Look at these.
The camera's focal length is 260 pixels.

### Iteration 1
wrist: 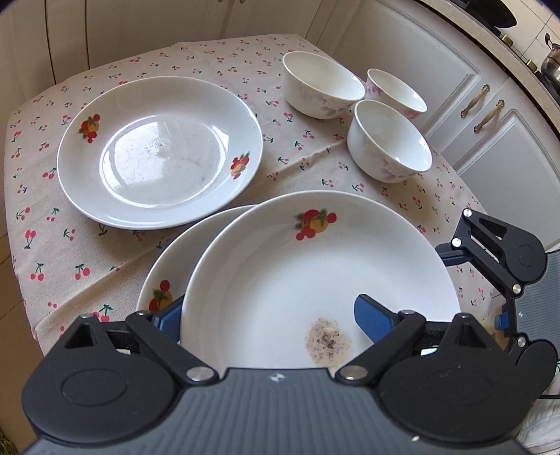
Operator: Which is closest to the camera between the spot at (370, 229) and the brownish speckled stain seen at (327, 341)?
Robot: The brownish speckled stain seen at (327, 341) is closer.
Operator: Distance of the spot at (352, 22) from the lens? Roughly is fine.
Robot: Roughly 62 cm from the viewpoint.
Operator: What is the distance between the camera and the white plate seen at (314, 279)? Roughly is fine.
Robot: About 17 cm.
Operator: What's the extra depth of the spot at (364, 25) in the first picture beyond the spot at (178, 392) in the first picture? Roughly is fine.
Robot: The spot at (364, 25) in the first picture is farther by 55 cm.

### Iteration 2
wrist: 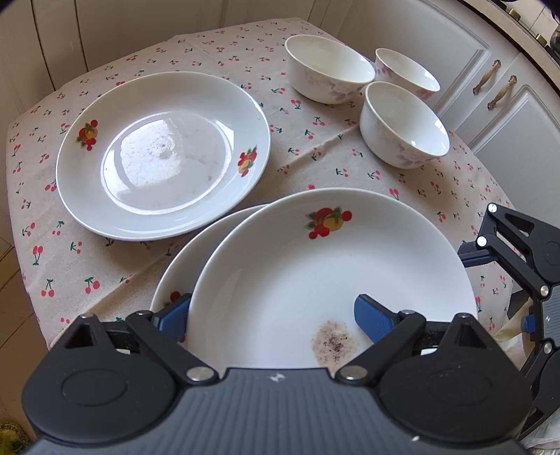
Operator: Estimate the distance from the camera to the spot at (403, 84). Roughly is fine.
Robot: It's 27 cm away.
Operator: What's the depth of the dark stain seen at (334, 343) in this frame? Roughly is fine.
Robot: I'd say 15 cm.
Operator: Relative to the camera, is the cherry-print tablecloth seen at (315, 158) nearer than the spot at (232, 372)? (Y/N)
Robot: N

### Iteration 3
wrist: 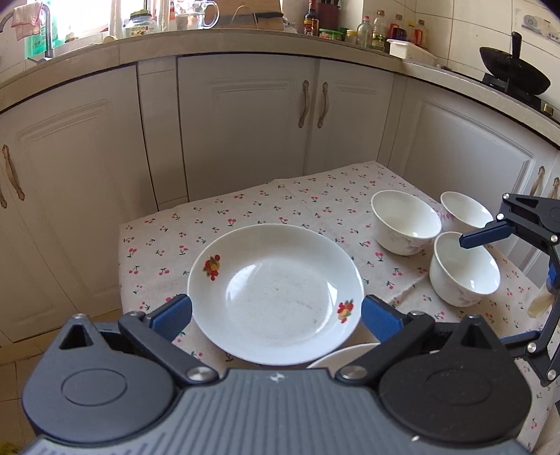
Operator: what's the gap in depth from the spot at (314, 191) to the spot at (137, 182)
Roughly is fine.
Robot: That's about 9 cm.
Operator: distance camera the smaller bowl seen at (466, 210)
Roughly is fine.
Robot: Depth: 39 cm.
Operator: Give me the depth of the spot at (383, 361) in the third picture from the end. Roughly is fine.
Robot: About 6 cm.
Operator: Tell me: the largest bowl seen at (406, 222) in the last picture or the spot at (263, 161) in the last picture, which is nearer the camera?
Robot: The nearer one is the largest bowl seen at (406, 222) in the last picture.
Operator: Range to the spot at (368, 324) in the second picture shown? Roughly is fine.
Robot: Depth: 13 cm.
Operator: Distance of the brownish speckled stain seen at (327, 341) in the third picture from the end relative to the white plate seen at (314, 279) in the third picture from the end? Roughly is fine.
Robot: Around 4 cm, point to point.
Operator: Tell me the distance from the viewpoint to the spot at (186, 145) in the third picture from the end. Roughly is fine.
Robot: Around 23 cm.
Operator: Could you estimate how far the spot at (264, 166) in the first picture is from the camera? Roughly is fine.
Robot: The camera is 24 cm from the spot at (264, 166) in the first picture.
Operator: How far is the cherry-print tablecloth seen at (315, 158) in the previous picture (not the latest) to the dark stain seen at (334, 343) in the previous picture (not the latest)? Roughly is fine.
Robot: Somewhere around 16 cm.
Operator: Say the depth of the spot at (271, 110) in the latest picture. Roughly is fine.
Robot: Roughly 63 cm from the viewpoint.
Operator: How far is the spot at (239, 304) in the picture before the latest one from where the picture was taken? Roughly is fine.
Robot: Maybe 14 cm.
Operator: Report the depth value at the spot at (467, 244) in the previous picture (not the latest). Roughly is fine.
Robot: 15 cm, roughly.
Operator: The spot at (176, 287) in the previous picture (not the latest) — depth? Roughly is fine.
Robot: That's 14 cm.
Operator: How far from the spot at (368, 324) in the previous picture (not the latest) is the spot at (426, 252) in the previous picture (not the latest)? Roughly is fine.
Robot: About 7 cm, straight-line.
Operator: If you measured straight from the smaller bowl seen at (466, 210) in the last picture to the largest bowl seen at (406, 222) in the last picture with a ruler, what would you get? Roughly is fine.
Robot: Close to 15 cm.
